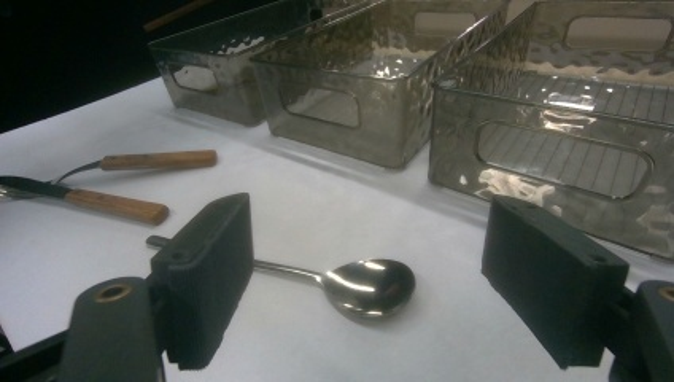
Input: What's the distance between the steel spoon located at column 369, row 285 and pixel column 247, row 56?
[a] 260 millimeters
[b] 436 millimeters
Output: [a]
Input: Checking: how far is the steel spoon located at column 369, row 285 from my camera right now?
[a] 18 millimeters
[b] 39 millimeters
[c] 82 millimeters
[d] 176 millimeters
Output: [d]
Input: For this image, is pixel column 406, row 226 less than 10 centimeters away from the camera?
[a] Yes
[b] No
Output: [b]
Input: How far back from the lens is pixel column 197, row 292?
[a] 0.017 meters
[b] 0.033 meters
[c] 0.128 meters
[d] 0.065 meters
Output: [d]
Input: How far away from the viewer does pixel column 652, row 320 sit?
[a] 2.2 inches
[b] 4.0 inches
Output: [a]
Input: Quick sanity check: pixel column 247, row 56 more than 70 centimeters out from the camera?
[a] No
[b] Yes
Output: [a]
